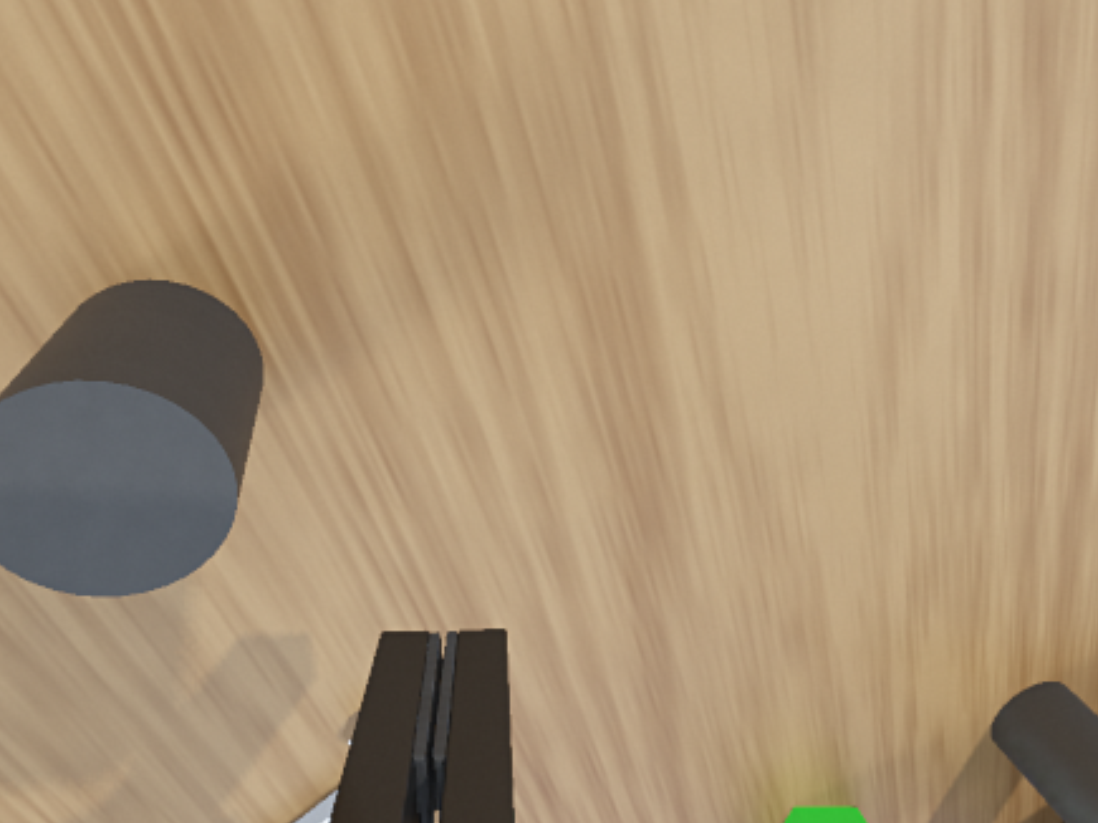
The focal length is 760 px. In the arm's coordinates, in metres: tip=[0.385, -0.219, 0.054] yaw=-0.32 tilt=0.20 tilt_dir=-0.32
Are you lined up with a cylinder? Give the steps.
Cylinder: at (117, 445)
Where the gripper would land: (406, 410)
Offset right in the picture ≈ -0.040 m
Offset up in the picture ≈ 0.022 m (measured in the arm's xy plane; from this camera angle, the point appears below the landing spot)
Picture right, in the arm's axes = (cos(yaw), sin(yaw)) = (cos(-0.32), sin(-0.32)) = (0.949, -0.315)
Picture up, in the arm's axes = (-sin(yaw), cos(yaw)) = (0.315, 0.949)
Move = offset right * picture right + offset up * picture up = -0.040 * (0.949, -0.315) + 0.022 * (0.315, 0.949) = (-0.031, 0.033) m
Target = tip + move = (0.385, -0.219) + (-0.031, 0.033) = (0.354, -0.186) m
Length of the move = sqrt((-0.031)^2 + 0.033^2) = 0.045 m
Lined up (within 0.02 m)? 0.045 >= 0.02, so no
